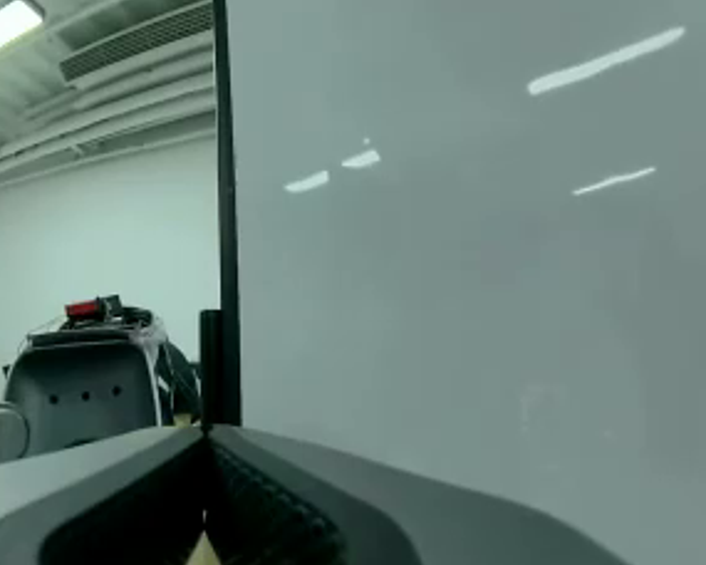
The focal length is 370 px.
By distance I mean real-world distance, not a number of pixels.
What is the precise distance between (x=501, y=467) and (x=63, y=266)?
119.74 inches

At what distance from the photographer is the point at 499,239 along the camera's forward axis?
10.52 inches

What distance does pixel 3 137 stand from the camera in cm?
203.1

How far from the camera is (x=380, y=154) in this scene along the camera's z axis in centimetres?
29.5

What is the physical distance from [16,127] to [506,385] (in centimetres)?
347.6

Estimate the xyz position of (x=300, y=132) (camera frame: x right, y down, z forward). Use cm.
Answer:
(-4.0, -13.3, 31.8)

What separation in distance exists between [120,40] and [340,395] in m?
2.149

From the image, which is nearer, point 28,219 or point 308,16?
point 308,16

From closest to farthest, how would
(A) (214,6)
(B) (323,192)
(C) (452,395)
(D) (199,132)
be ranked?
(C) (452,395) < (B) (323,192) < (A) (214,6) < (D) (199,132)

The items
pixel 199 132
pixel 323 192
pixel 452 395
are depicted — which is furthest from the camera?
pixel 199 132

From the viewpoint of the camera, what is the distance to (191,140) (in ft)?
7.569

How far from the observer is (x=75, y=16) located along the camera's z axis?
1.195 metres

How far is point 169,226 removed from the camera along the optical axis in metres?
2.279

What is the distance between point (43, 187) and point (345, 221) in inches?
130.81

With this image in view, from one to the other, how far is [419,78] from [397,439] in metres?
0.274

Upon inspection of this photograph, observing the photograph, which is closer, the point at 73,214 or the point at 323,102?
the point at 323,102

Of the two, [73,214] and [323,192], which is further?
[73,214]

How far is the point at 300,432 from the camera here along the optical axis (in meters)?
0.297

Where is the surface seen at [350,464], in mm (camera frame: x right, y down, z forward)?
(1, 44, 91)

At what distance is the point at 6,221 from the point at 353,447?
144.05 inches

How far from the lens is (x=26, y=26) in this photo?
1.031m

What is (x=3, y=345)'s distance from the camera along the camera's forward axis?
221.3cm

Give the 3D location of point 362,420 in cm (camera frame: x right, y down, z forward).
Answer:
(1.1, 10.3, 28.6)
